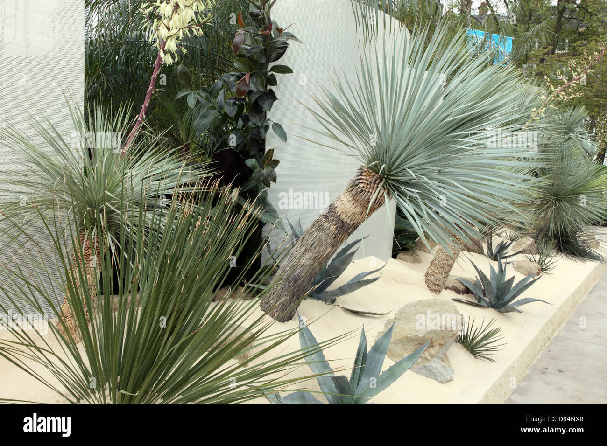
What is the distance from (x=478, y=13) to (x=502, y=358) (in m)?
16.5

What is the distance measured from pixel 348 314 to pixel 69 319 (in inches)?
76.0

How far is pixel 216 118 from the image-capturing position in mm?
3338

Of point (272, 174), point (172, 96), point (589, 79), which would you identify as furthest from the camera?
point (589, 79)

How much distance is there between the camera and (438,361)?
2854mm

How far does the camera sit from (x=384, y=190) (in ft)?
9.21

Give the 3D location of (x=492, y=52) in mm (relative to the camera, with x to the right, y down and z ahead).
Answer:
(1647, -1493, 3777)

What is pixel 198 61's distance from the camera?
431 centimetres

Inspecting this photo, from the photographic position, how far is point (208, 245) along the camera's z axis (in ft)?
5.37

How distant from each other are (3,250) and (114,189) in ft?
2.17

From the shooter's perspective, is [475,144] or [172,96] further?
[172,96]

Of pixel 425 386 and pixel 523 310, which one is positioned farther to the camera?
pixel 523 310

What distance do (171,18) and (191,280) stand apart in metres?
1.58

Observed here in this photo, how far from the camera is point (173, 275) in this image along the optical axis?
148 centimetres

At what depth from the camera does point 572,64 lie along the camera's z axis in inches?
219

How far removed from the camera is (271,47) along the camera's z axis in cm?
320

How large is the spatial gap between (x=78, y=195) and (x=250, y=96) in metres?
1.61

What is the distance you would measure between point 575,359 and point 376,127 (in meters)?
2.84

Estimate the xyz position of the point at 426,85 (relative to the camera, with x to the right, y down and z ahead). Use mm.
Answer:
(824, -928, 2912)

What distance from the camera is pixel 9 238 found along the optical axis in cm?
258

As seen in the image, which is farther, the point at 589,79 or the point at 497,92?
the point at 589,79

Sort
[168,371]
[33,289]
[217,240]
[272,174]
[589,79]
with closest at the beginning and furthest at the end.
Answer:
[168,371] < [217,240] < [33,289] < [272,174] < [589,79]

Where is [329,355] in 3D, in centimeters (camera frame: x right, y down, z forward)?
(17, 85, 280)
